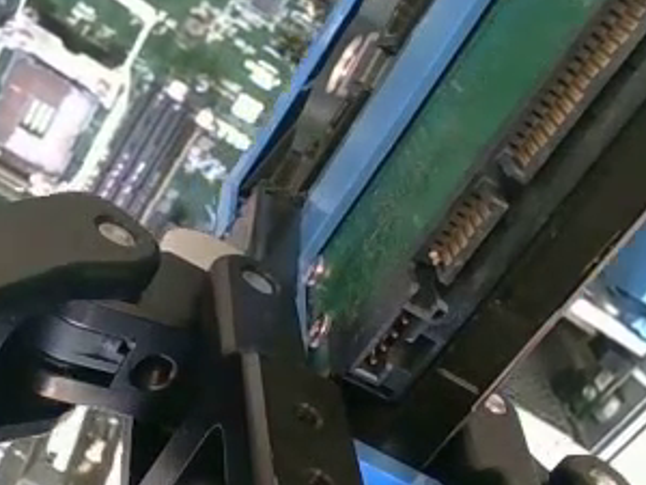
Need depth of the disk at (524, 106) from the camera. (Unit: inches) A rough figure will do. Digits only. 4
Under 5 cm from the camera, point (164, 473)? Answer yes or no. No.
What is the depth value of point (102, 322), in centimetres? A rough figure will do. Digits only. 10
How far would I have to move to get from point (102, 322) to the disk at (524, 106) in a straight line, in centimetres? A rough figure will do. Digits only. 6
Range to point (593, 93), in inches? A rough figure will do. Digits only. 4
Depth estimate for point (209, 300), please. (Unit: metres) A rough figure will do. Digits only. 0.11
